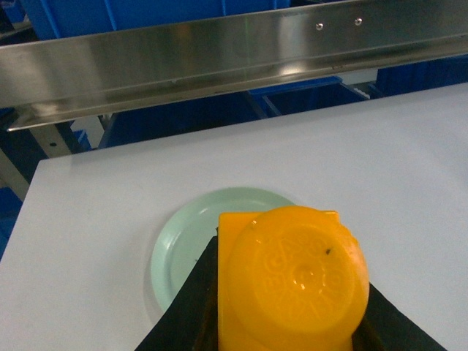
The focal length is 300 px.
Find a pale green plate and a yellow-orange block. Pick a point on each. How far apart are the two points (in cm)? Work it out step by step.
Pale green plate: pixel (197, 242), depth ≈ 33.5 cm
Yellow-orange block: pixel (292, 278), depth ≈ 6.0 cm
Difference in the image plane ≈ 7.7 cm
Depth difference = 33.5 - 6.0 = 27.5 cm
Total distance = √(difference in the image plane² + depth difference²) = √(7.7² + 27.5²) = 28.6 cm
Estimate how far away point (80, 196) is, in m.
0.407
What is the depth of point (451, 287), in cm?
29.1
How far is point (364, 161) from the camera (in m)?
0.423
